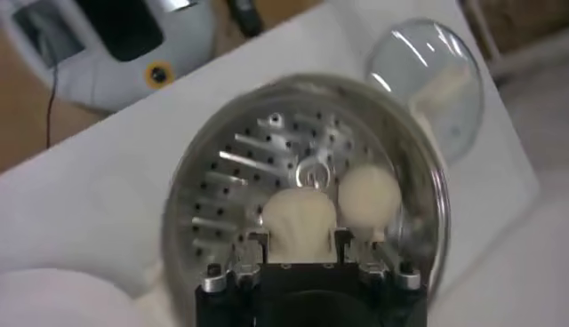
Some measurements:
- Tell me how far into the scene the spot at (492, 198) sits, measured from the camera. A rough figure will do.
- Approximately 64 cm
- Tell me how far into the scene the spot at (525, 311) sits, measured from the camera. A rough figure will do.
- Approximately 50 cm
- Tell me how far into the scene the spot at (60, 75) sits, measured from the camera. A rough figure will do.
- Approximately 87 cm
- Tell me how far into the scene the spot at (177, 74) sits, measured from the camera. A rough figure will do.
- Approximately 94 cm
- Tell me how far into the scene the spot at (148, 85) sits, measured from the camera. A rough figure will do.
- Approximately 92 cm
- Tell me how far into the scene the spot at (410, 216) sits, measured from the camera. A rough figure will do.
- Approximately 36 cm
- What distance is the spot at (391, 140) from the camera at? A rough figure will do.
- Approximately 34 cm
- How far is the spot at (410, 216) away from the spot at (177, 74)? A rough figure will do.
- Approximately 85 cm
